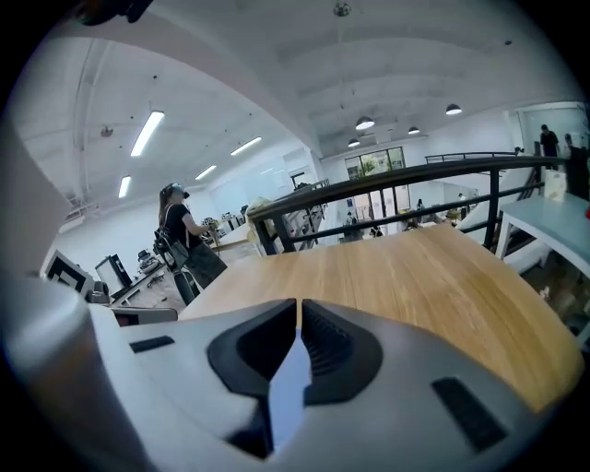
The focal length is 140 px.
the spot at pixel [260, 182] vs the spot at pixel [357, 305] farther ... the spot at pixel [260, 182]
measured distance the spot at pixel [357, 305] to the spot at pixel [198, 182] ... 713 cm
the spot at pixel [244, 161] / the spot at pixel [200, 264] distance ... 510 cm
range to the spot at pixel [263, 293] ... 47 cm
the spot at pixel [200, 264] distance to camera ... 108 cm
